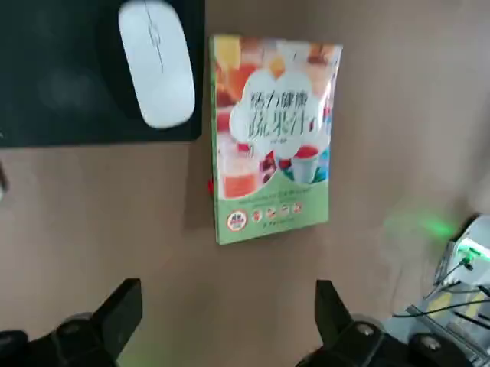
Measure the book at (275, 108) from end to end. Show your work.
True size ≈ 24.0 cm
Edge pixels: (275, 39), (275, 232)
Size in pixels = 232 - 39 = 193 px
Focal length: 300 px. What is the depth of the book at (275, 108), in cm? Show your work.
Distance from the camera = focal length × true size / size in pixels = 300 × 24.0 / 193 = 37.3 cm
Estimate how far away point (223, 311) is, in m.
0.470
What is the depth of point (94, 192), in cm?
30.9
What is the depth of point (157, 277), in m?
0.386
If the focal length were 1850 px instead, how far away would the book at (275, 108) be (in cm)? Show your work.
Distance from the camera = focal length × true size / size in pixels = 1850 × 24.0 / 193 = 230.1 cm
